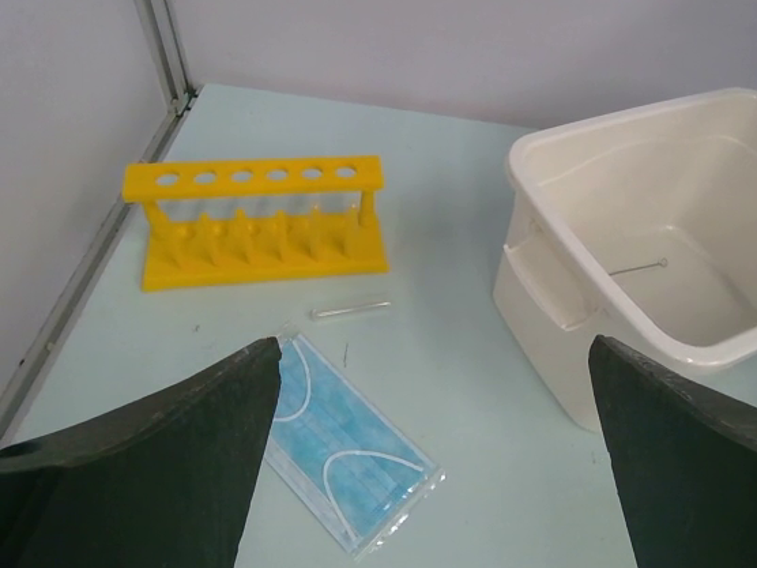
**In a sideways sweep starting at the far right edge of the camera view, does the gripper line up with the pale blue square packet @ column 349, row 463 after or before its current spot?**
After.

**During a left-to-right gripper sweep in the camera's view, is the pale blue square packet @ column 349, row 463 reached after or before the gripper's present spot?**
Before.

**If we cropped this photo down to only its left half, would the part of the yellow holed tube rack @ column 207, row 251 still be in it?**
Yes.

